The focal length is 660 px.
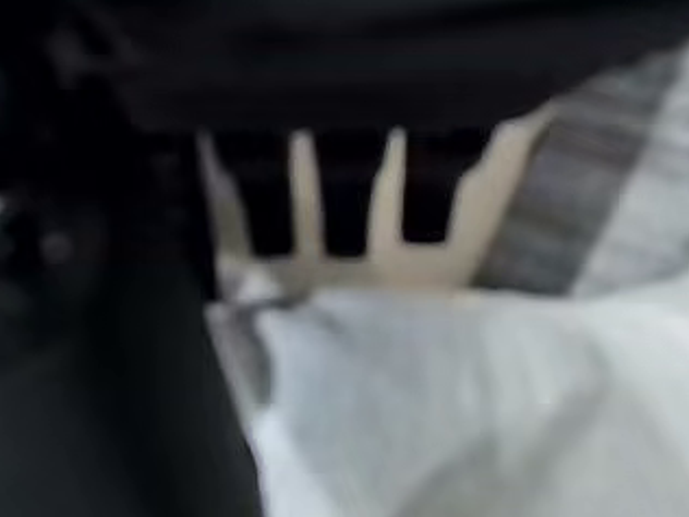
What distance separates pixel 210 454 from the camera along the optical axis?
6.8 cm

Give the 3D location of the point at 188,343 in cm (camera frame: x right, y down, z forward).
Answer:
(-1.6, 0.8, 6.6)

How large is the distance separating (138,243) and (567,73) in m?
0.044

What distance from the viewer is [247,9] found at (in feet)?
0.165

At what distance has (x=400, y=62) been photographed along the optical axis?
0.060 m

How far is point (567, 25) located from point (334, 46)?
2.0cm

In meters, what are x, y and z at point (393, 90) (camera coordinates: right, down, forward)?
(0.005, -0.017, 0.066)

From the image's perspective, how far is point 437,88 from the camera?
0.066 metres

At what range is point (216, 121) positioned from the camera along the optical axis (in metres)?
0.072

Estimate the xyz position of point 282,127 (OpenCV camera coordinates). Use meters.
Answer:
(-0.007, -0.015, 0.075)

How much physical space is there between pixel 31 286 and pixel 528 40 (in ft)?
0.151

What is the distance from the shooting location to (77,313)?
0.053 m

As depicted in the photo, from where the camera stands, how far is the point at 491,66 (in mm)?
61

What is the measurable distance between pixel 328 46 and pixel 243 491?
49 mm

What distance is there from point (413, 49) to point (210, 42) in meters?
0.018

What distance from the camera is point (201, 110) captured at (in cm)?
6.8

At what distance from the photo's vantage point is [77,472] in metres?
0.056
